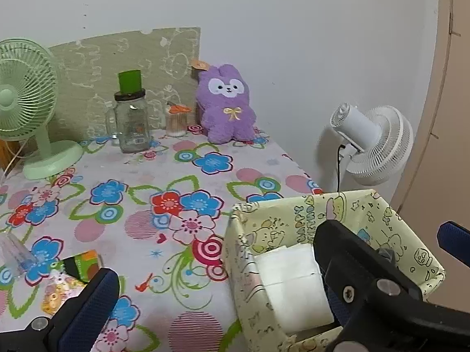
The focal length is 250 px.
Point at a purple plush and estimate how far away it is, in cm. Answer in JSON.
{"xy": [223, 92], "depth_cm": 57.1}
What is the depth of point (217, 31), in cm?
56.5
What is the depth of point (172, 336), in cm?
23.2
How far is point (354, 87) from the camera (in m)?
0.770
